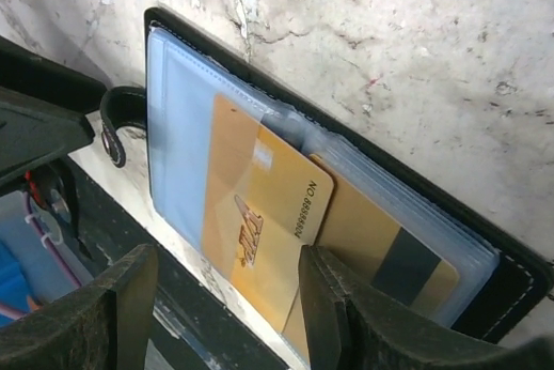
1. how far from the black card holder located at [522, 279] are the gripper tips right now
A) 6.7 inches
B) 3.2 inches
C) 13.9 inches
B
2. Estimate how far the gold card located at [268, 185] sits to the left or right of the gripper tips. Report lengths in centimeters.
1.3 centimeters right
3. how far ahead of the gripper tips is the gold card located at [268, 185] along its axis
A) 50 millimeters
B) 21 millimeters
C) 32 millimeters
B
